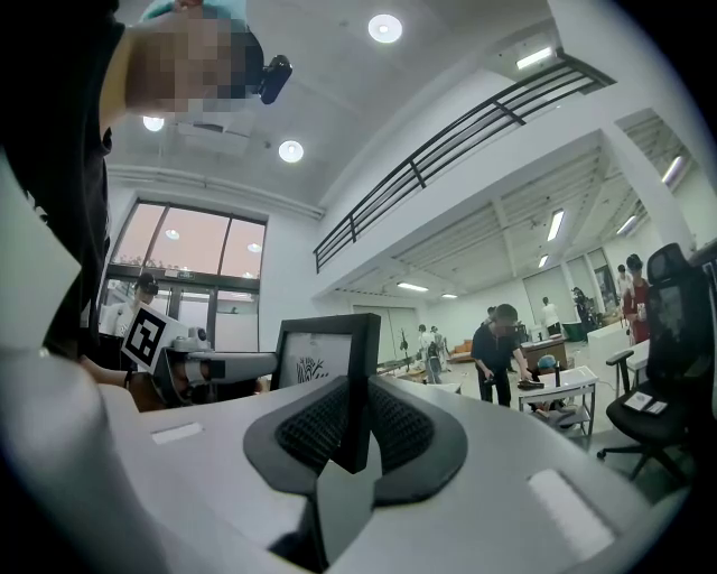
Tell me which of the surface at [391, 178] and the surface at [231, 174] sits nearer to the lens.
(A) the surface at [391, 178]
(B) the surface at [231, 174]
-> (A) the surface at [391, 178]
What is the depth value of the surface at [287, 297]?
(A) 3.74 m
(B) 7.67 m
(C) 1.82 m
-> (A) 3.74 m
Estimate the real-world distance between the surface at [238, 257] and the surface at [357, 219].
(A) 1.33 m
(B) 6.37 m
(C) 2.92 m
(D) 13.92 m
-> (C) 2.92 m
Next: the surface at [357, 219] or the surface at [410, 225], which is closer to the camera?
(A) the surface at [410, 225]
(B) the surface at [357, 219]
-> (A) the surface at [410, 225]
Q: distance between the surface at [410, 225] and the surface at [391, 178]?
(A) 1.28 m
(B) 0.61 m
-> (A) 1.28 m
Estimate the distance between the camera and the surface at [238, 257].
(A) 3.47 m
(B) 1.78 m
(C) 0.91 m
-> (A) 3.47 m
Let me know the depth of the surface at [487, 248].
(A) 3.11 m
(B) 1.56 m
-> (A) 3.11 m
